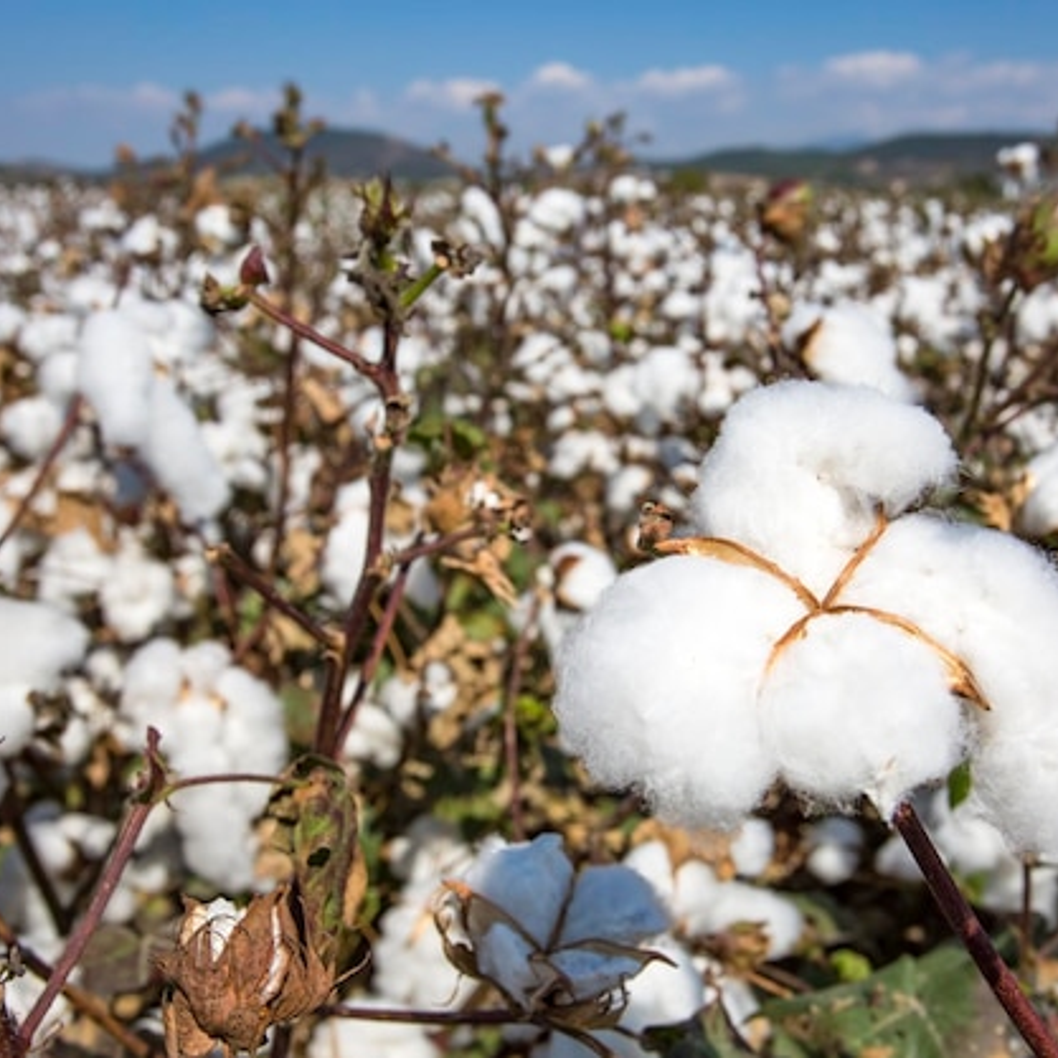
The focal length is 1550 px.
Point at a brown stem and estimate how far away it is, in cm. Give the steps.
Pixel: (102, 886)
Edge pixels: (24, 1049), (158, 737)
Span in pixels = √((158 - 24)² + (1049 - 737)²) = 340 px
Physical span ≈ 6.5 cm
Distance = focal length · physical span / span in pixels = 1550 · 6.5 / 340 = 29.6 cm
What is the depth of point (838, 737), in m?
0.222
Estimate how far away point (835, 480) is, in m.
0.251
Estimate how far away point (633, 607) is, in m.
0.233
